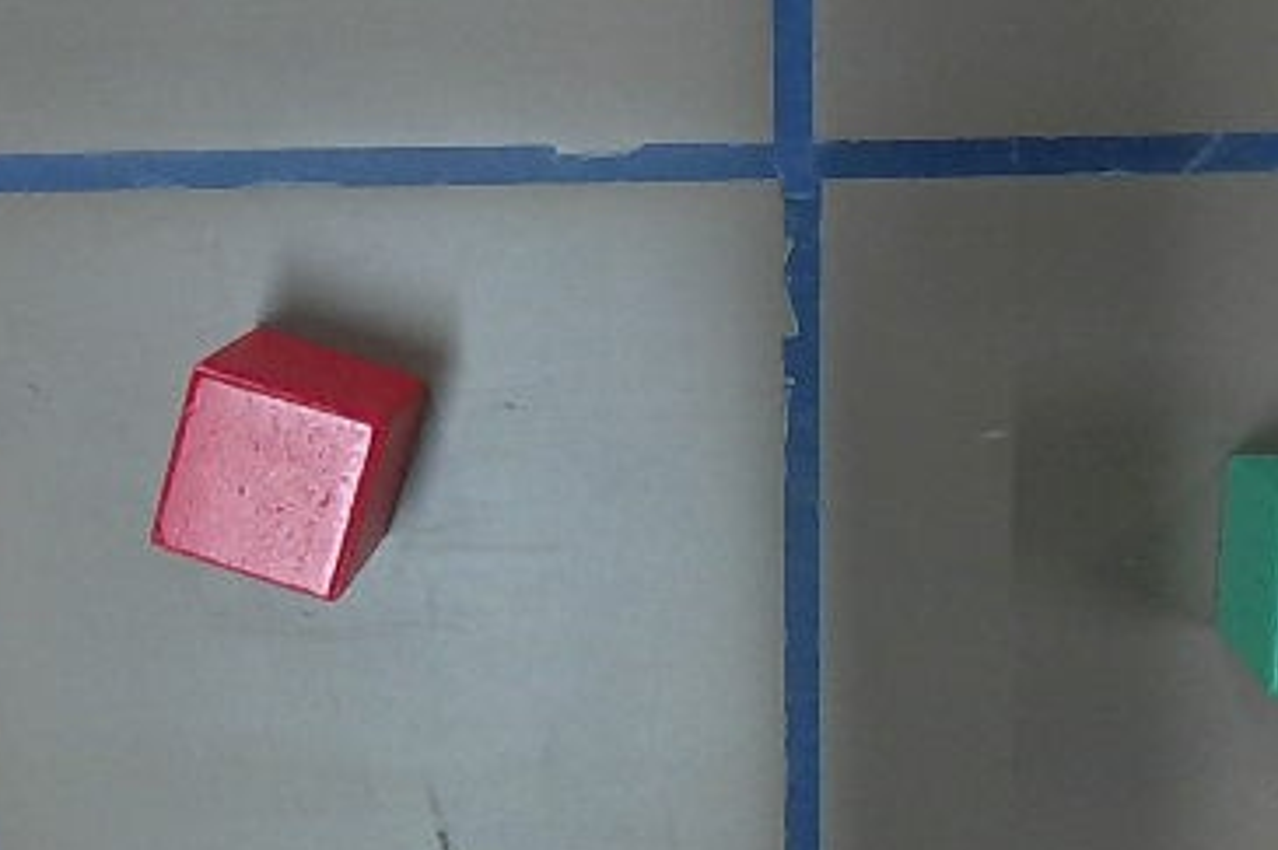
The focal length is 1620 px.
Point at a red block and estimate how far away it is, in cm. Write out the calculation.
Position in the image: (295, 442)
Opposite edges: (250, 576), (324, 346)
Apparent size = sqrt((324 - 250)^2 + (576 - 346)^2) = 242 px
True size ≈ 6.4 cm
Depth = focal length * true size / apparent size = 1620 * 6.4 / 242 = 42.8 cm
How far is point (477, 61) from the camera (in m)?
0.418
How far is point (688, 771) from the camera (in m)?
0.458
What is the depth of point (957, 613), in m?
0.444
